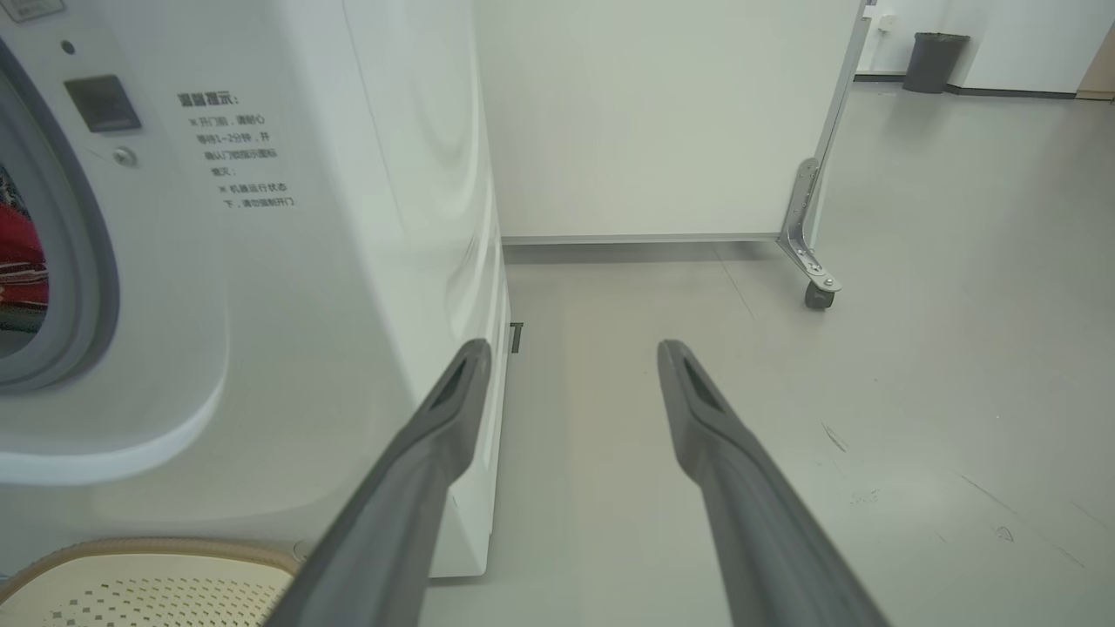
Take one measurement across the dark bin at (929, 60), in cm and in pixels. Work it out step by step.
Real size: about 22.2 cm
Endpoints: (911, 56), (954, 67)
Size in the image = sqrt((954 - 911)^2 + (67 - 56)^2) = 44 px
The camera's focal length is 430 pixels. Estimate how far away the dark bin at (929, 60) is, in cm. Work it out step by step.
Distance from the camera = focal length * real size / size in the image = 430 * 22.2 / 44 = 217.0 cm
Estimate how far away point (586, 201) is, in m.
0.816
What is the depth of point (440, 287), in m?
0.299
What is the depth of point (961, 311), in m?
0.761
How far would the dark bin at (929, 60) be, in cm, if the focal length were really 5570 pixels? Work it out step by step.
Distance from the camera = focal length * real size / size in the image = 5570 * 22.2 / 44 = 2810.3 cm
